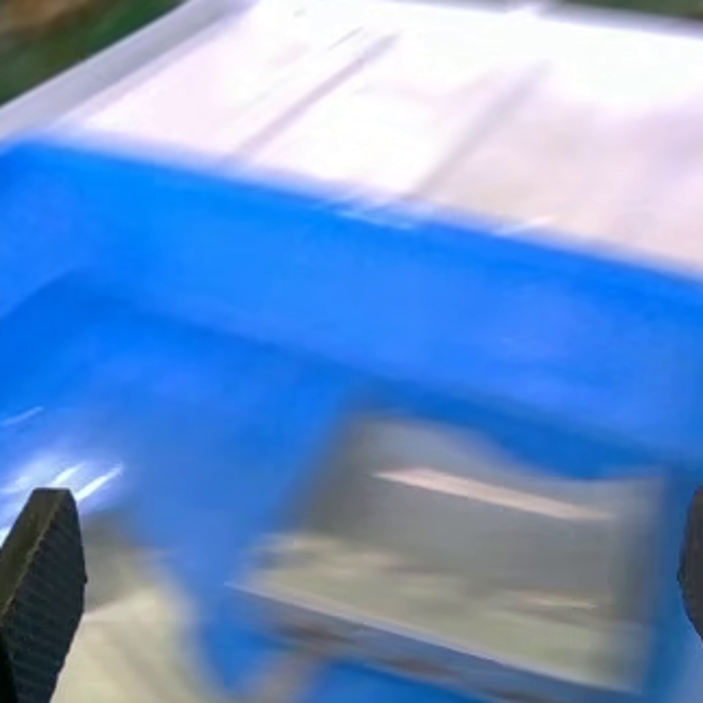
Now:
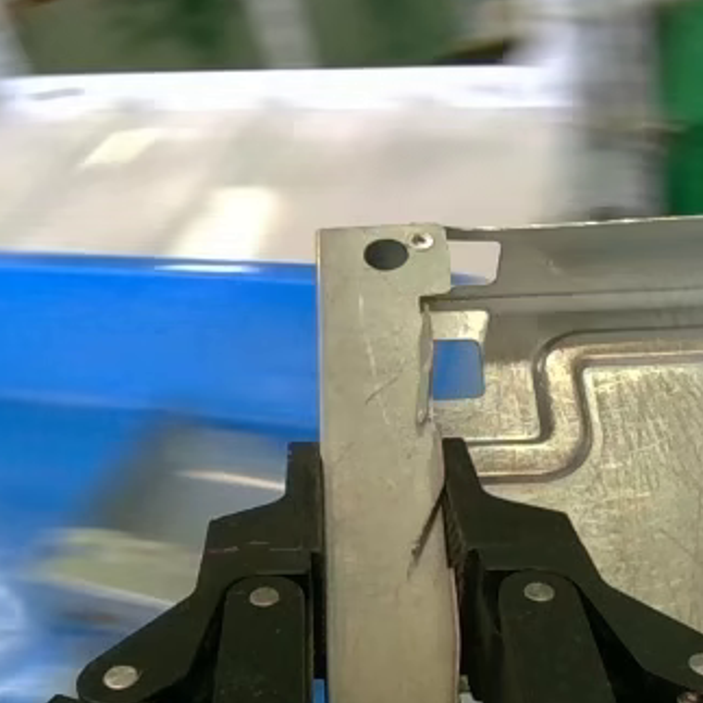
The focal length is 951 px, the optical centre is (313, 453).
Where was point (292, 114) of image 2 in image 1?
[556, 58]
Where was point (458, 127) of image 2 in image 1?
out of view
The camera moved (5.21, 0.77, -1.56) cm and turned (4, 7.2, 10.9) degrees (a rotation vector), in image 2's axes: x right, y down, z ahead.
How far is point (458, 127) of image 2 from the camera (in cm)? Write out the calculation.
In image 1: out of view, so can't triangulate
Depth by eye ≈ 63.1 cm
